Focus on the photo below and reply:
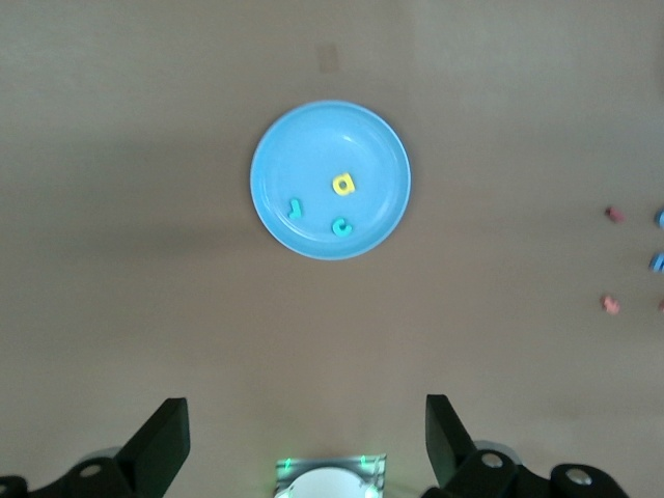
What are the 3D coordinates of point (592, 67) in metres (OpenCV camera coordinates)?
(0.314, -0.226, 0.486)

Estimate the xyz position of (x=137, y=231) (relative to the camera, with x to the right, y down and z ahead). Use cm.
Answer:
(-26.2, -2.9, 53.0)

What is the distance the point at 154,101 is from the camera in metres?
0.471

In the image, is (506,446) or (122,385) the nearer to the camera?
(122,385)

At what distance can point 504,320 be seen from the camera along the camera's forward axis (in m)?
0.620

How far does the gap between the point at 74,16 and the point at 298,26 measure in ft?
0.795

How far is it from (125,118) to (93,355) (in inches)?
13.97

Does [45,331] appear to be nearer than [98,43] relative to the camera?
No

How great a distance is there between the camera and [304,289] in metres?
0.579

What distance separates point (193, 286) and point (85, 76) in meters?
0.286

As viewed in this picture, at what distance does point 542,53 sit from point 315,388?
56.2 centimetres

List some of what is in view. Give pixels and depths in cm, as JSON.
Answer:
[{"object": "blue plate", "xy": [310, 156], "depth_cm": 50.2}]

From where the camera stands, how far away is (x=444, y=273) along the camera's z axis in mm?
582

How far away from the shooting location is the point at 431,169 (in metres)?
0.523

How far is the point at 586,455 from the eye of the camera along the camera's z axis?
0.749 meters

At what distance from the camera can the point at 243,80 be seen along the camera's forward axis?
46.8 centimetres

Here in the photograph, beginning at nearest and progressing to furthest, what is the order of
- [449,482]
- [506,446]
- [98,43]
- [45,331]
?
1. [449,482]
2. [98,43]
3. [45,331]
4. [506,446]

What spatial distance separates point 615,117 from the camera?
0.511 meters
